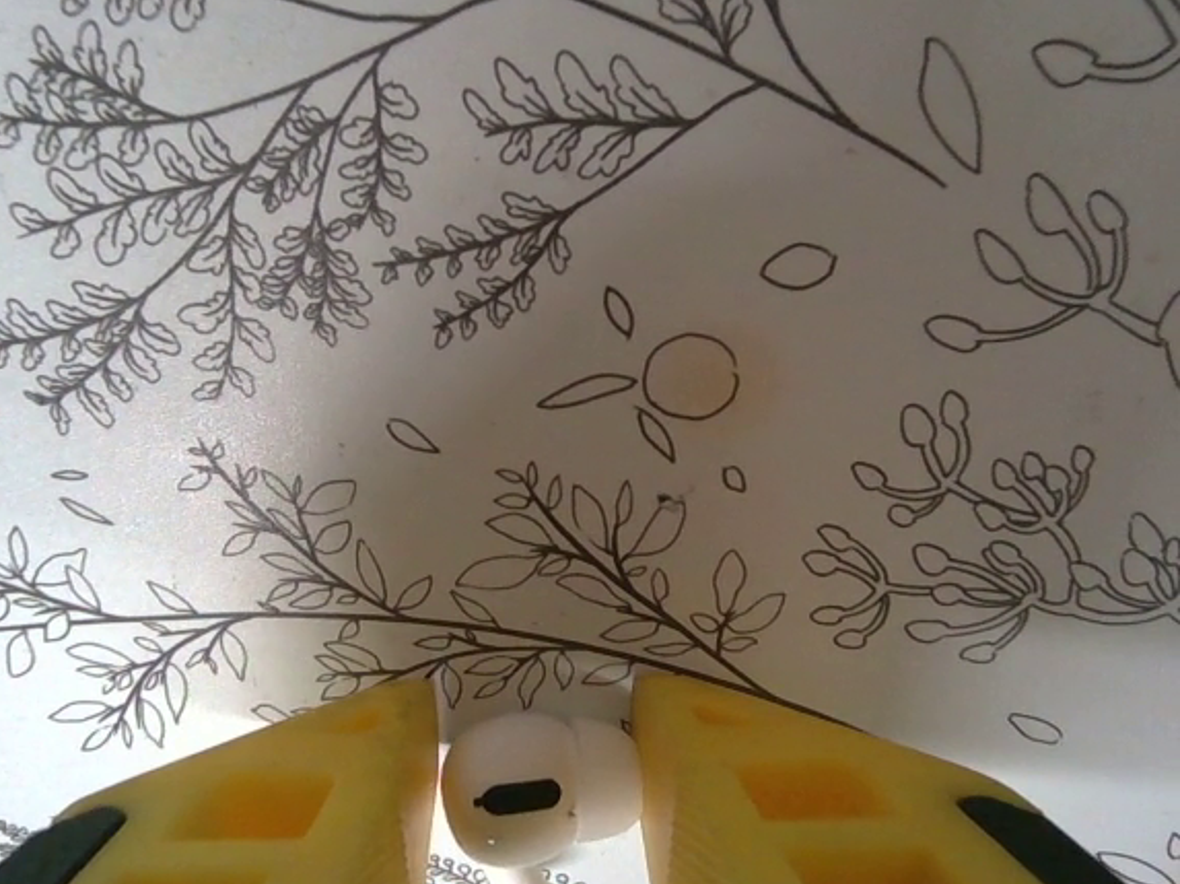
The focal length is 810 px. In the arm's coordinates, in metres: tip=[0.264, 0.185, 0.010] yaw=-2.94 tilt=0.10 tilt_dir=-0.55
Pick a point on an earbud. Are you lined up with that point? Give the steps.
Earbud: at (536, 784)
Where the gripper would land: (537, 713)
Offset right in the picture ≈ 0.000 m
Offset up in the picture ≈ -0.001 m
Picture right, in the arm's axes = (cos(yaw), sin(yaw)) = (cos(-2.94), sin(-2.94)) = (-0.980, -0.200)
Picture up, in the arm's axes = (-sin(yaw), cos(yaw)) = (0.200, -0.980)
Move = offset right · picture right + offset up · picture up = 0.000 · (-0.980, -0.200) + (-0.001) · (0.200, -0.980) = (0.000, 0.001) m
Goal = tip + move = (0.264, 0.185) + (0.000, 0.001) = (0.264, 0.186) m
Length of the move = √(0.000² + 0.001²) = 0.001 m
Lined up (within 0.02 m)? 0.001 < 0.02, so yes
